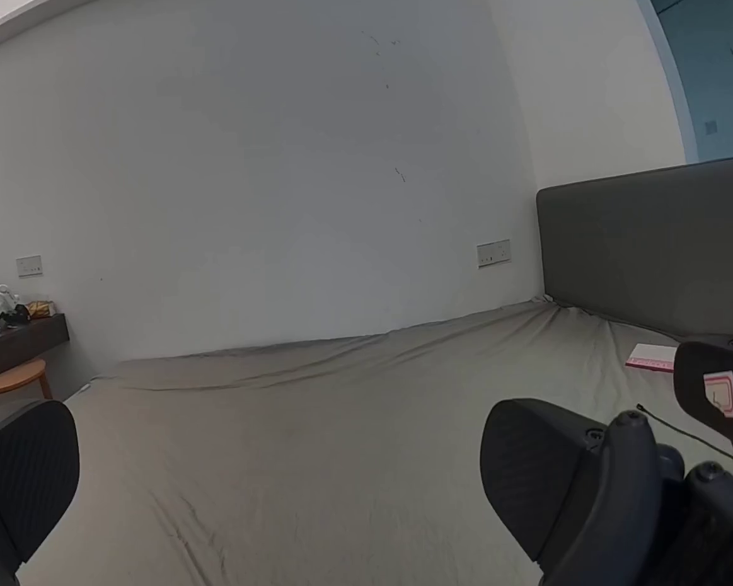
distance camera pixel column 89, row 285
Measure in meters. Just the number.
1.27
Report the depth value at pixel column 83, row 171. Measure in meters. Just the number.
1.17
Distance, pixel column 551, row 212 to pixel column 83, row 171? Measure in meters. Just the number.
2.10
